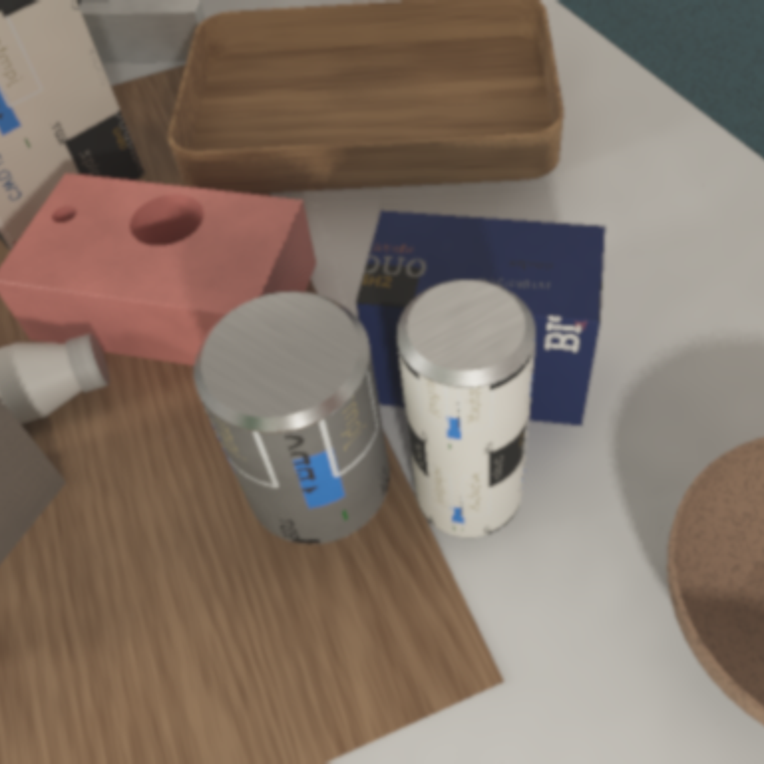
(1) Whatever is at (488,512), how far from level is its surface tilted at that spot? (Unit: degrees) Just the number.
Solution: 90
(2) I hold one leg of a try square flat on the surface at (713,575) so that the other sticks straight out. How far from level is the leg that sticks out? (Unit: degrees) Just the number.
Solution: 56
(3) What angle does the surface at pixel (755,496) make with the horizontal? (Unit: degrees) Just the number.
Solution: 46
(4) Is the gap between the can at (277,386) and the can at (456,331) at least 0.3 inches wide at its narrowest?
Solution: yes
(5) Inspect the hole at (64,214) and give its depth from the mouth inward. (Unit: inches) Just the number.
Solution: 0.3
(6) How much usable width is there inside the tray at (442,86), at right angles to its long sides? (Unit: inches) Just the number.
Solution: 6.4
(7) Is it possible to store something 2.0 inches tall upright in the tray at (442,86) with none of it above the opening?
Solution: no
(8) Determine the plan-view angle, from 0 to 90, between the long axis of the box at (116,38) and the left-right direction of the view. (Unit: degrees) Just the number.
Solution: 6
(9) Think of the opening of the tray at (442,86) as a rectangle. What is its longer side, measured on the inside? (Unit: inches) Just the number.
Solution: 10.1
